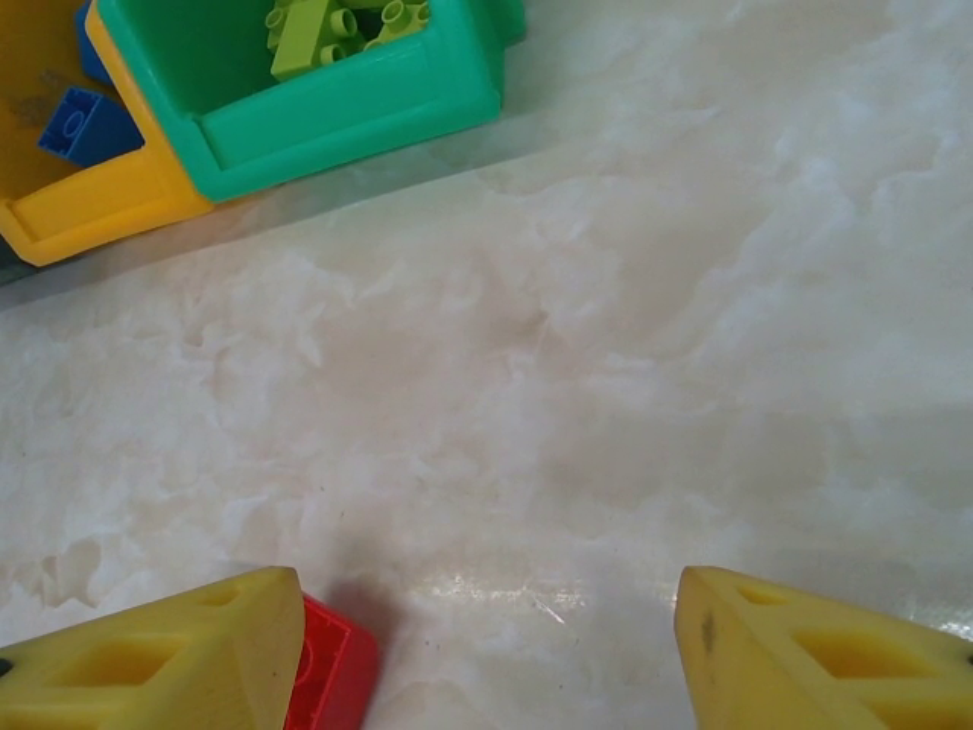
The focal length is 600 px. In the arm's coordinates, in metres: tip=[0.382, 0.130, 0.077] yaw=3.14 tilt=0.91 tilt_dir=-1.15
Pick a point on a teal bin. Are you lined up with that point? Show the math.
Teal bin: pixel (248, 133)
Going straight down, the gripper lands at: (613, 595)
Gap right in the image ≈ -0.101 m
Gap up in the image ≈ 0.149 m
Image right, in the arm's axes = (cos(yaw), sin(yaw)) = (cos(3.14), sin(3.14)) = (-1.000, 0.002)
Image up, in the arm's axes = (-sin(yaw), cos(yaw)) = (-0.002, -1.000)
Move = gap right × image right + gap up × image up = -0.101 × (-1.000, 0.002) + 0.149 × (-0.002, -1.000) = (0.101, -0.149) m
New position = tip + move = (0.382, 0.130) + (0.101, -0.149) = (0.483, -0.019) m
Distance to move = √(0.101² + (-0.149)²) = 0.180 m
Lined up (within 0.02 m)? 0.180 ≥ 0.02, so no
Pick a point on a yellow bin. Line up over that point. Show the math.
Yellow bin: pixel (63, 209)
Going straight down, the gripper lands at: (613, 595)
Gap right in the image ≈ -0.212 m
Gap up in the image ≈ 0.155 m
Image right, in the arm's axes = (cos(yaw), sin(yaw)) = (cos(3.14), sin(3.14)) = (-1.000, 0.002)
Image up, in the arm's axes = (-sin(yaw), cos(yaw)) = (-0.002, -1.000)
Move = gap right × image right + gap up × image up = -0.212 × (-1.000, 0.002) + 0.155 × (-0.002, -1.000) = (0.212, -0.155) m
New position = tip + move = (0.382, 0.130) + (0.212, -0.155) = (0.594, -0.025) m
Distance to move = √(0.212² + (-0.155)²) = 0.263 m
Already lined up (within 0.02 m)? 0.263 ≥ 0.02, so no
